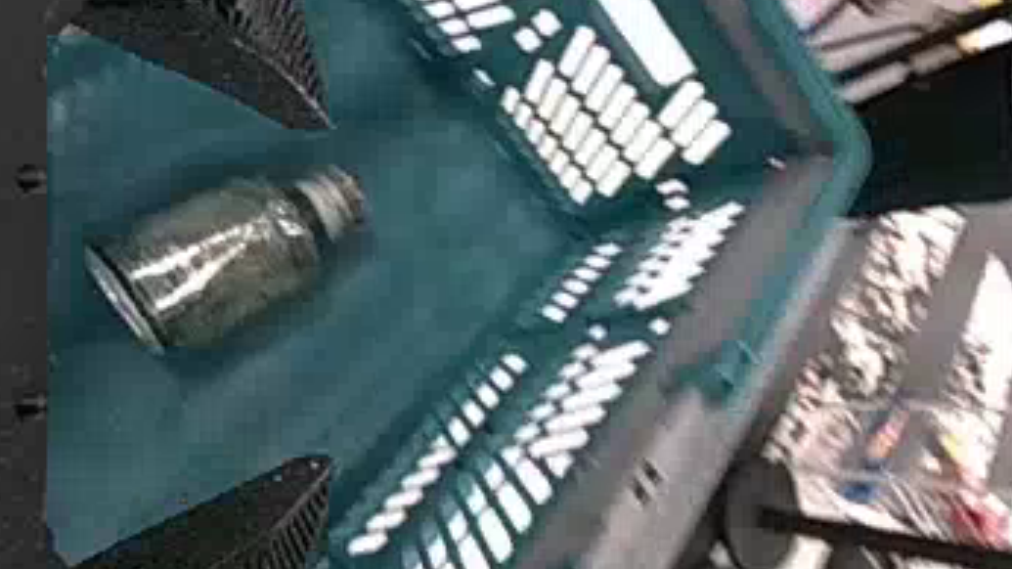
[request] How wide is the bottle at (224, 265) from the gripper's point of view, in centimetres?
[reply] 6.2 cm.
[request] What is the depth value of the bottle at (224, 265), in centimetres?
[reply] 30.8 cm.
